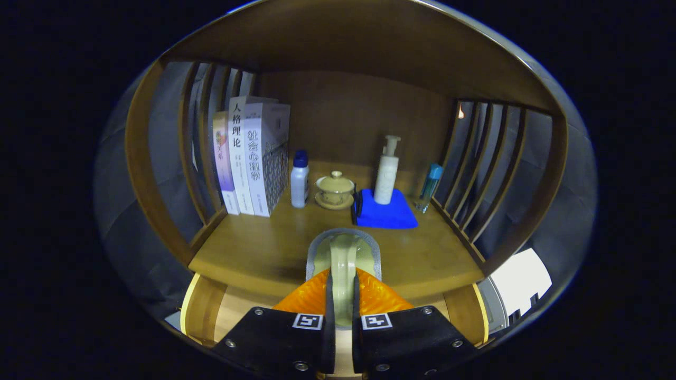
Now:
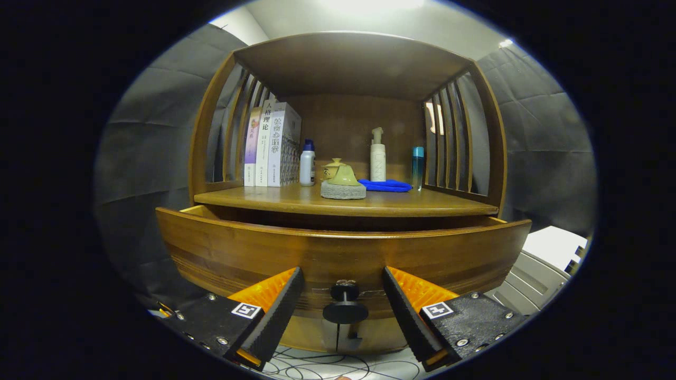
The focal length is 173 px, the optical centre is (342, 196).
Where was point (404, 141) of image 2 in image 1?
[421, 142]
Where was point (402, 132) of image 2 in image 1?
[422, 131]
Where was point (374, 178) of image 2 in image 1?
[378, 198]
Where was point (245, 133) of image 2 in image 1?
[211, 151]
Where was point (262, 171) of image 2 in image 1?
[245, 199]
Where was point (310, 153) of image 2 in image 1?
[303, 171]
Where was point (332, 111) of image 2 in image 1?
[334, 95]
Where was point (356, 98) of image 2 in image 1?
[370, 79]
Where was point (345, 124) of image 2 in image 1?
[350, 116]
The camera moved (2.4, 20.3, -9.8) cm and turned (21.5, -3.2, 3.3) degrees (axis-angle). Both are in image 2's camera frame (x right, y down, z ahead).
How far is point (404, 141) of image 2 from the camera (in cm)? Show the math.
In image 1: (421, 142)
Lens distortion: too large to triangulate
Depth by eye ~ 54.1 cm
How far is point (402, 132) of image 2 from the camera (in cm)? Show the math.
In image 1: (422, 131)
Lens distortion: too large to triangulate
Depth by eye ~ 53.6 cm
